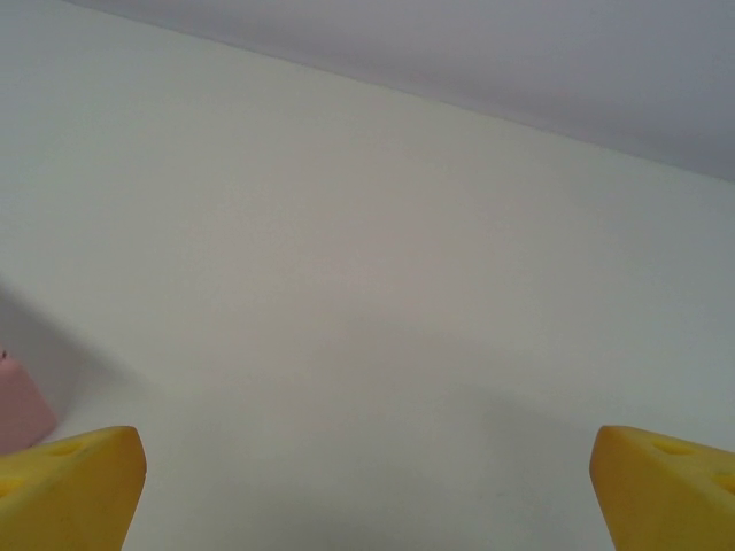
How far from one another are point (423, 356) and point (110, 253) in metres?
0.176

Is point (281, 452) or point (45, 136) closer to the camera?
point (281, 452)

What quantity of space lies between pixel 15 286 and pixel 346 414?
0.574ft

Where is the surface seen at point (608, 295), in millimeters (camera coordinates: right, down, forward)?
(141, 12, 265)

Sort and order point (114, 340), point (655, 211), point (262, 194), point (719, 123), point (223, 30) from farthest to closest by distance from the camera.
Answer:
1. point (223, 30)
2. point (719, 123)
3. point (655, 211)
4. point (262, 194)
5. point (114, 340)

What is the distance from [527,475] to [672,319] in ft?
0.479

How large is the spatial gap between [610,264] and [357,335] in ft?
0.581

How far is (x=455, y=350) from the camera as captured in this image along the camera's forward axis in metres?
0.222

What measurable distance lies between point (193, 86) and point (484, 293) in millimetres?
329

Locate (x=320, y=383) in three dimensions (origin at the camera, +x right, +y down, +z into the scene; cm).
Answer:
(-2.2, 4.8, 19.9)

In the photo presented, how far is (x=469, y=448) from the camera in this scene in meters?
0.185

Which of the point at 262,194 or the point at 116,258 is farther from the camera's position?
the point at 262,194

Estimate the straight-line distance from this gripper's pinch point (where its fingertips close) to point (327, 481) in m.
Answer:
0.088

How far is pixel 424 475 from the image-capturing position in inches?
6.87

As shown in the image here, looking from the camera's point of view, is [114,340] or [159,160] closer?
[114,340]

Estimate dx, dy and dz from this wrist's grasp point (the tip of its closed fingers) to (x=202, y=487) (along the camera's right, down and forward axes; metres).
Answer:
(-0.062, 0.042, 0.068)

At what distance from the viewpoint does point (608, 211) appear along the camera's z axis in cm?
33.3

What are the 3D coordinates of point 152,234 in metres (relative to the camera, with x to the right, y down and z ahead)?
(-0.125, -0.023, 0.257)

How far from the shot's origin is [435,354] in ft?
0.717

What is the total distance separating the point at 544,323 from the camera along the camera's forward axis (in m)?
0.242

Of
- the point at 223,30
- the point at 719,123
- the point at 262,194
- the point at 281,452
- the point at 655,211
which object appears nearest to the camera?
the point at 281,452

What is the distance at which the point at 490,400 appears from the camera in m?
0.203

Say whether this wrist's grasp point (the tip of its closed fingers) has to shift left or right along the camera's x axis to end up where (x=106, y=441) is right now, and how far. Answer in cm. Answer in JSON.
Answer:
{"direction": "left", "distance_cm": 4.9}

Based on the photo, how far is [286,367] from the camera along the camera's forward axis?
8.00 inches

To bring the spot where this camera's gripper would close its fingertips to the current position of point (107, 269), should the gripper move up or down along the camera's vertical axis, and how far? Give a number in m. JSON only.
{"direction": "up", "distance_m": 0.039}

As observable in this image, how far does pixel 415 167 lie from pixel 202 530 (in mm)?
275

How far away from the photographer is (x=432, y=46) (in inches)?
18.37
